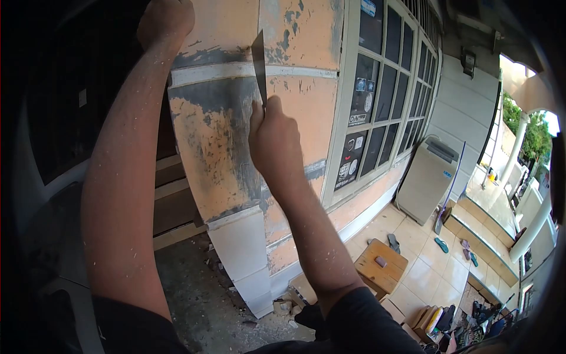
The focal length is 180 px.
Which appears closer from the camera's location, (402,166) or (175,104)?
(175,104)

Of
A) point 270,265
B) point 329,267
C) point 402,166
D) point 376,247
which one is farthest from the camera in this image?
point 402,166

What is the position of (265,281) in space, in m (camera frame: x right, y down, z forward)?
(-0.112, 0.486, 0.744)

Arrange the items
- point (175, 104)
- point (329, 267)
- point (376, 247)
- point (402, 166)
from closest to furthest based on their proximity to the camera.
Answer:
1. point (175, 104)
2. point (329, 267)
3. point (376, 247)
4. point (402, 166)

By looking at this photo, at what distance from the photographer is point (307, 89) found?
451 mm

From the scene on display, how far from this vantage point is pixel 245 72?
0.276 meters

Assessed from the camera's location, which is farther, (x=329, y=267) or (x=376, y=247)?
(x=376, y=247)

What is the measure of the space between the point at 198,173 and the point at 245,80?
192mm

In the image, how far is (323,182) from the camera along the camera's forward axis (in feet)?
2.430

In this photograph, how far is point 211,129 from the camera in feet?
0.953

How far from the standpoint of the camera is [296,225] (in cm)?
25.5

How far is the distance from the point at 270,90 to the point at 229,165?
200 mm

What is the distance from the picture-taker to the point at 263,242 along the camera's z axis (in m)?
0.560

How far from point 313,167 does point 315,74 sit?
32.6 centimetres

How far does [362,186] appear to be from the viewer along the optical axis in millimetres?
1076

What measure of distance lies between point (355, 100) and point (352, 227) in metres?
1.104

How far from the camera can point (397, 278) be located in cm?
75.7

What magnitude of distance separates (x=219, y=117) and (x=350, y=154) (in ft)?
2.161

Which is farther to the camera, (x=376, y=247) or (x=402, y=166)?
(x=402, y=166)

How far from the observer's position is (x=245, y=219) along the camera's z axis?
465 mm

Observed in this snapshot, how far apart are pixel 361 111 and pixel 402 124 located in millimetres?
634

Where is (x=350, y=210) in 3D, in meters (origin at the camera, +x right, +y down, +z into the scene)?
(0.404, 0.217, 1.134)

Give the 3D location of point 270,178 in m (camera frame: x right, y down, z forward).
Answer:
(-0.024, 0.001, 0.238)
